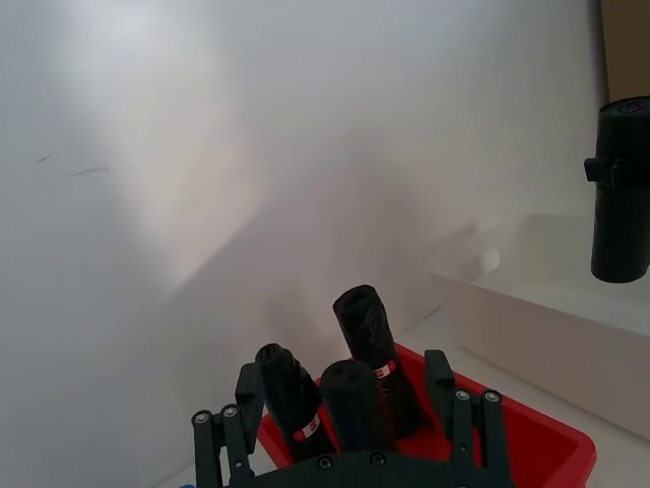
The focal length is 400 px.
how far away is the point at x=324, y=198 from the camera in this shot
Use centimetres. 51.2 centimetres
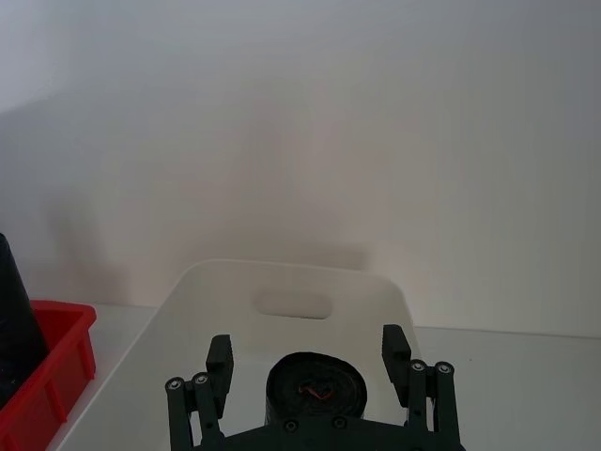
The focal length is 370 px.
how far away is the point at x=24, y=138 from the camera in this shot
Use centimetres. 38.0 centimetres
